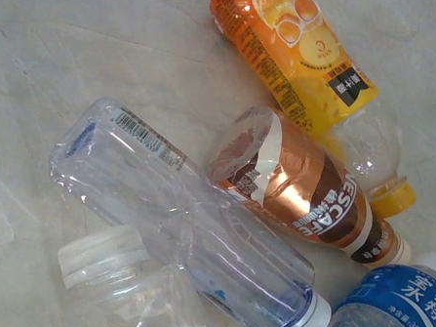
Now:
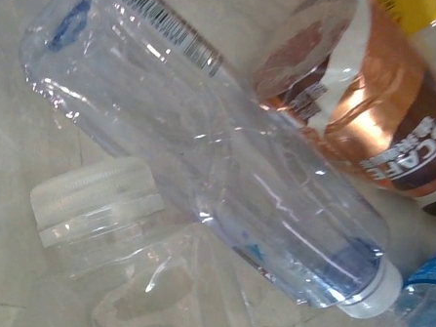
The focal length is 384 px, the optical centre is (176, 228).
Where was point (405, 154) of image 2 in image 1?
[322, 215]
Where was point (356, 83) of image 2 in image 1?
[278, 169]
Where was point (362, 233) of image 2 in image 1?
[295, 275]
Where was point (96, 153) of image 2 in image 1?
[96, 224]
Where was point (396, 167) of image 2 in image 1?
[318, 225]
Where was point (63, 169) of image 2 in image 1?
[73, 236]
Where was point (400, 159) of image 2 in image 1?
[319, 219]
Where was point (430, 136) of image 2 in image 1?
[336, 202]
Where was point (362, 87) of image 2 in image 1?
[283, 171]
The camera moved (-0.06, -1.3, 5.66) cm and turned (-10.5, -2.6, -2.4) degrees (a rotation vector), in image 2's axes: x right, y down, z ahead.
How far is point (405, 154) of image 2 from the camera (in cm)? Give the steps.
Same point in image 1: (322, 215)
Lens distortion: small
Corrected for the turn = (322, 215) rotated by (10.5, 2.6, 2.4) degrees = (348, 149)
Shift in x = 348 - 405 = -57 px
Pixels from centre = 348 - 176 = 172 px
Depth = (focal length * move right - pixels from centre * move ahead) / shift = (384 * (-0.06) - 172 * 5.66) / (-57) = (-23.04 - 973.52) / (-57) = -996.56 / (-57) = 17.5 cm
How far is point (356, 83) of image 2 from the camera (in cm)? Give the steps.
Same point in image 1: (278, 169)
Lens distortion: small
Corrected for the turn = (278, 169) rotated by (10.5, 2.6, 2.4) degrees = (306, 98)
Shift in x = 306 - 356 = -50 px
Pixels from centre = 306 - 176 = 130 px
Depth = (focal length * move right - pixels from centre * move ahead) / shift = (384 * (-0.06) - 130 * 5.66) / (-50) = (-23.04 - 735.8) / (-50) = -758.84 / (-50) = 15.2 cm
